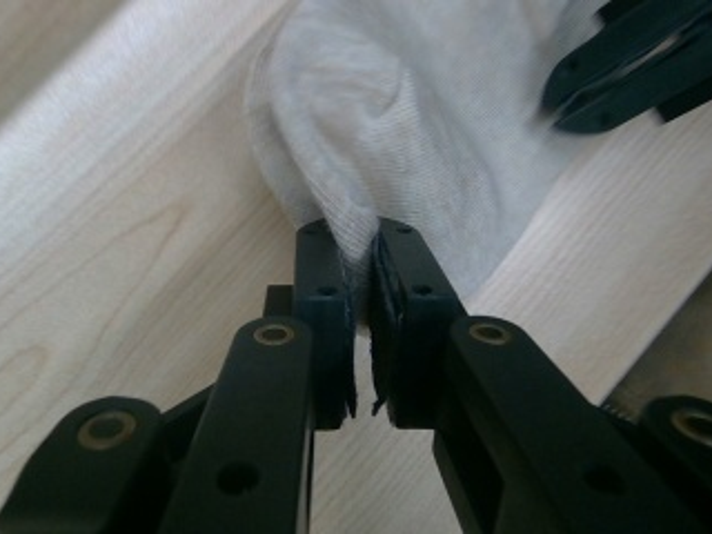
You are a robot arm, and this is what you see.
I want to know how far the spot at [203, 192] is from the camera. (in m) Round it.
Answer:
0.12 meters
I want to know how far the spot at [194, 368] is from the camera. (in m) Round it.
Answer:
0.12 meters
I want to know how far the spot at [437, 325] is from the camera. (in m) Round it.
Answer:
0.08 meters
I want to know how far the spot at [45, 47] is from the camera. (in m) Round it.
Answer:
0.11 meters
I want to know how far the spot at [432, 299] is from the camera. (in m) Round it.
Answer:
0.08 meters
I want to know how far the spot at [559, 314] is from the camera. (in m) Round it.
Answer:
0.15 meters
